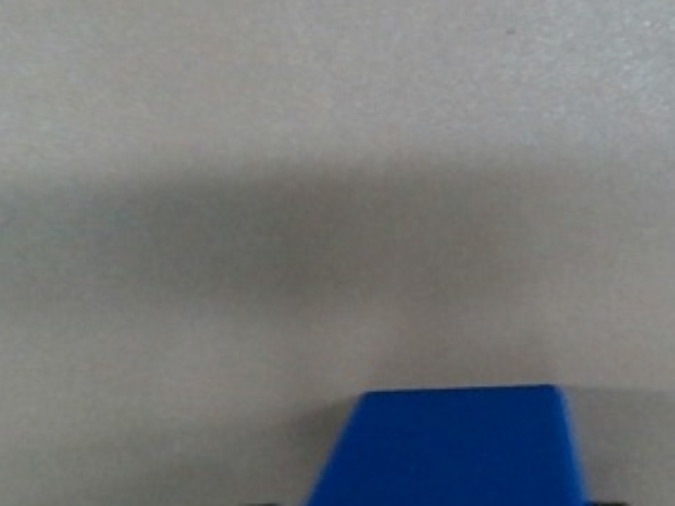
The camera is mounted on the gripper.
Q1. Find the distance between pixel (110,309) and the camera. Give it in cm. Tell me briefly.
A1. Maybe 21.1 cm.

Q2. Depth ordering question: pixel (576,500) in front of pixel (132,316) relative to the camera?
A2. Yes.

Q3. Kindly provide the distance between pixel (566,177) and pixel (132,316). Give it in cm. Tell me briefly.
A3. Close to 9.9 cm.

Q4. Please give distance of pixel (110,309) from pixel (576,500). Give it in cm. Tell me briefly.
A4. 11.6 cm or so.

Q5. What's the depth to pixel (296,101) (cm)? Tell me briefly.
A5. Around 19.7 cm.

Q6. Depth reading at pixel (182,151) (cm)? Answer in a sentence.
A6. The camera is 20.3 cm from pixel (182,151).

